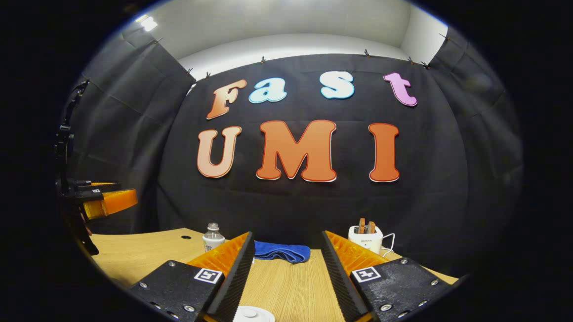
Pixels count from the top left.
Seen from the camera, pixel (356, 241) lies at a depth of 401 mm.
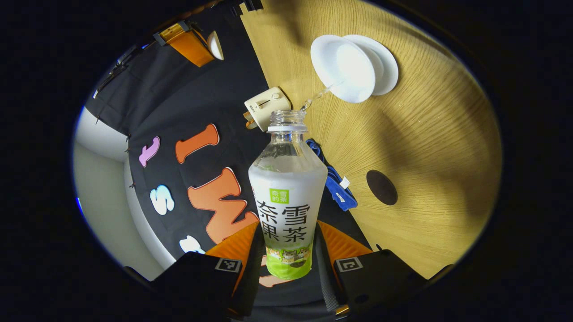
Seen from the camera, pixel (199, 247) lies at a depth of 622 mm.
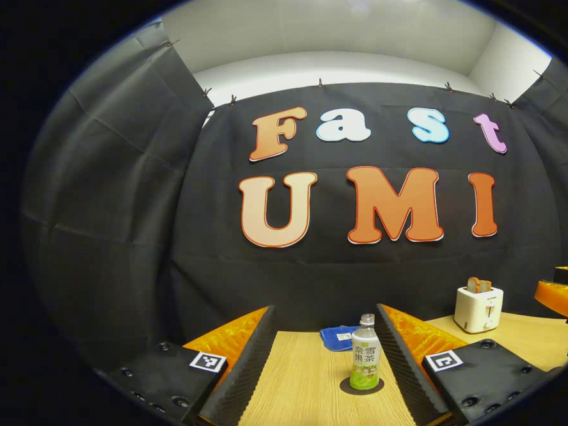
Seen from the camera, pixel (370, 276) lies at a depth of 618 mm.
